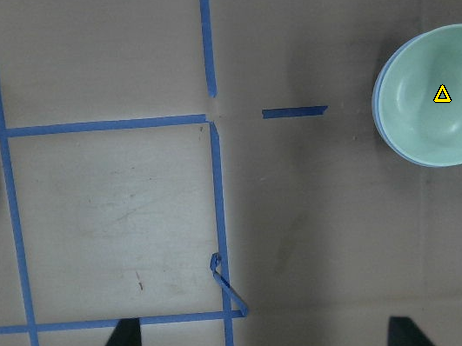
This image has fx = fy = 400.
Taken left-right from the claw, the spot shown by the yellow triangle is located 0.213 metres to the right.
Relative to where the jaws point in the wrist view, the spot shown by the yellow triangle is 0.119 metres up.
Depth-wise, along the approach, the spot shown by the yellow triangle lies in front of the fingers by 0.292 metres.
